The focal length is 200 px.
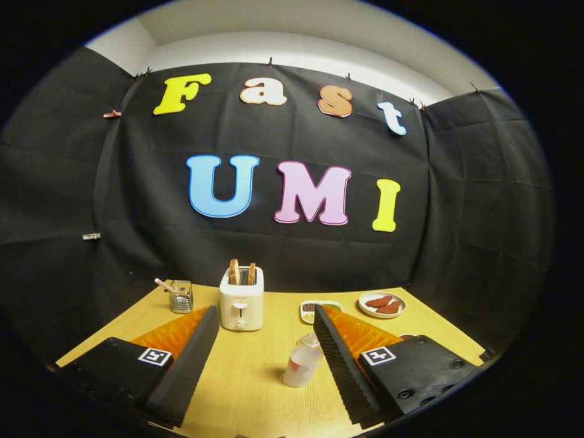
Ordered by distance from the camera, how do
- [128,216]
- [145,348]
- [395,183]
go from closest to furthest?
[145,348], [128,216], [395,183]

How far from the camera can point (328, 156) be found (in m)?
0.898

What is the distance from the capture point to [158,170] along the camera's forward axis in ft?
2.400

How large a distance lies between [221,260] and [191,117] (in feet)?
2.610

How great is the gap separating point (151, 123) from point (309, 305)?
118.6 centimetres

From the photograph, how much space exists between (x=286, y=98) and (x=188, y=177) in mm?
670

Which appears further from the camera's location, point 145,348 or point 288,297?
point 288,297

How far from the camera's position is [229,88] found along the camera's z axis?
0.782 metres

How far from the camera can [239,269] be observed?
62.1 cm

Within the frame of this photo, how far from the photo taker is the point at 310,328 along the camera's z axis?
52.0 centimetres

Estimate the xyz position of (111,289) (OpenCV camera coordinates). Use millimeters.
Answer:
(-949, 429, 663)

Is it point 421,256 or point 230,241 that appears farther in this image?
point 421,256

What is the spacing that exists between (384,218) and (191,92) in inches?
49.77

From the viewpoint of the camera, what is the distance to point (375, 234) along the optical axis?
96.8 cm

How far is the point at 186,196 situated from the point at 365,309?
2.909 feet

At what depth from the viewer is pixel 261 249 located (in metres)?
0.847

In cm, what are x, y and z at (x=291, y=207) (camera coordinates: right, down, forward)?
(-0.1, -5.6, 86.3)

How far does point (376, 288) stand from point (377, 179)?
2.243 ft

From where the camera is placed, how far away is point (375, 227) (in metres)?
0.965

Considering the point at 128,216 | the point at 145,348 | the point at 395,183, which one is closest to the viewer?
the point at 145,348

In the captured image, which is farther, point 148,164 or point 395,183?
point 395,183

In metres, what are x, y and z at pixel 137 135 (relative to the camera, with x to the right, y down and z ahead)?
(-0.745, -0.498, 0.683)

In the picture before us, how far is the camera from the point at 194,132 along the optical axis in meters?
0.762
